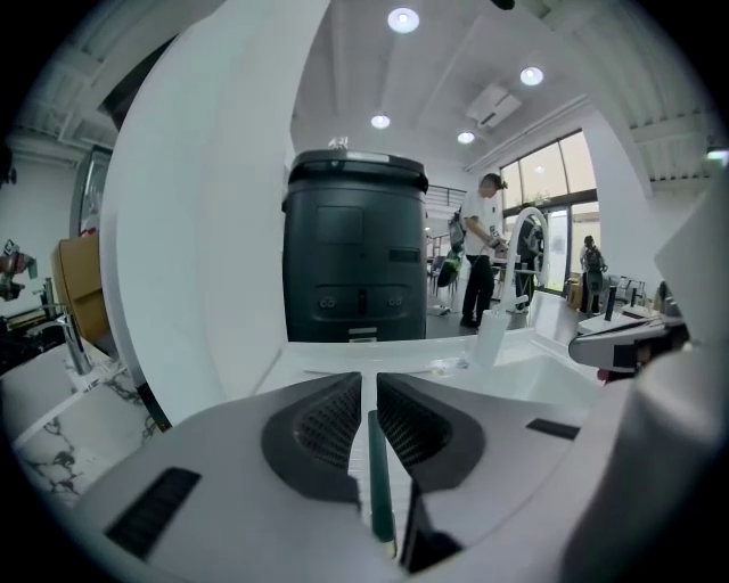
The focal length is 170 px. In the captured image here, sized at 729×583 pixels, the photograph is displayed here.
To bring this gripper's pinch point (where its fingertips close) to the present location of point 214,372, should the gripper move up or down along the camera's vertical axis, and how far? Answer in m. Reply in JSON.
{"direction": "down", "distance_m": 0.047}

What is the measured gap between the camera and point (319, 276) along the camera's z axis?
537 millimetres

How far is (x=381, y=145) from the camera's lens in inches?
173.90

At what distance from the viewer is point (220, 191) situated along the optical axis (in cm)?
15.5

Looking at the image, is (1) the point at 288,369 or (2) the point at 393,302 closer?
(1) the point at 288,369

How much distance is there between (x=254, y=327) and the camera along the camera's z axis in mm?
250

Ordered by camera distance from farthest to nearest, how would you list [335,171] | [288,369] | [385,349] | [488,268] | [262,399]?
[488,268]
[335,171]
[385,349]
[288,369]
[262,399]

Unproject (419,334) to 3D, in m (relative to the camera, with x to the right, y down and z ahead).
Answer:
(0.206, 0.176, 0.648)

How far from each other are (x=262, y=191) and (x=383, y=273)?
16.22 inches

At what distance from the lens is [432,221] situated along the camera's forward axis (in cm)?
547.6

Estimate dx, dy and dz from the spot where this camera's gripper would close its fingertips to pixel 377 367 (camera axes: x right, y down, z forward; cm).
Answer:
(1.2, 9.9, 20.9)

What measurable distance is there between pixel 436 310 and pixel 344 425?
7.844 ft

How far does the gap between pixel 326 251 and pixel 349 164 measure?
0.908ft

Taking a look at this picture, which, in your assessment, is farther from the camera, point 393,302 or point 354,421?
point 393,302

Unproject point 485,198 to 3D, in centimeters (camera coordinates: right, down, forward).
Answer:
(114.9, -88.2, 136.0)

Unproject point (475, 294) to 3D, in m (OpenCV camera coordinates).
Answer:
(1.128, 0.051, 1.620)

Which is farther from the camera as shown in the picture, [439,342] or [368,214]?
[368,214]

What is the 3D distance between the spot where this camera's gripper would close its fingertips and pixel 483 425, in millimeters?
73

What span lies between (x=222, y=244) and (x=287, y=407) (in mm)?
214

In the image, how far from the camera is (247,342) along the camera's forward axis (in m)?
0.227

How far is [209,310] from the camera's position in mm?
156

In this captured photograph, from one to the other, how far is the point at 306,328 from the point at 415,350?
370 mm

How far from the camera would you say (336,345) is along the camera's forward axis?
0.360 metres

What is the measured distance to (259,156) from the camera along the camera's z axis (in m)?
0.217

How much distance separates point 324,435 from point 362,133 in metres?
6.286

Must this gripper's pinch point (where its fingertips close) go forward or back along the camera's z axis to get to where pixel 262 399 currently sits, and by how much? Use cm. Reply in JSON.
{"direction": "back", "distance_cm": 4.4}

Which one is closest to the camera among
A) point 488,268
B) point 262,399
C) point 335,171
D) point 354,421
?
point 262,399
